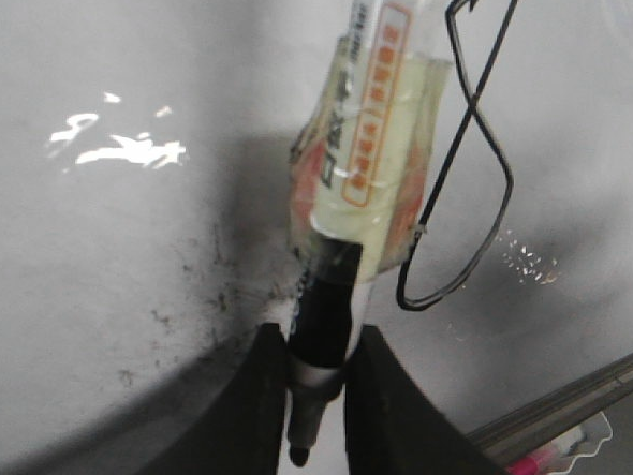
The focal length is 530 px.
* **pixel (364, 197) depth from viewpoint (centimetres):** 9.6
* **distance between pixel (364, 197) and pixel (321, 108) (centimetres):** 1.8
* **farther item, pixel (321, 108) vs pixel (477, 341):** pixel (477, 341)
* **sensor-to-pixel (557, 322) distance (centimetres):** 22.7
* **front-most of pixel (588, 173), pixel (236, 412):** pixel (236, 412)
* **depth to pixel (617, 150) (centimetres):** 22.4
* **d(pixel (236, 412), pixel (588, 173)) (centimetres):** 18.8
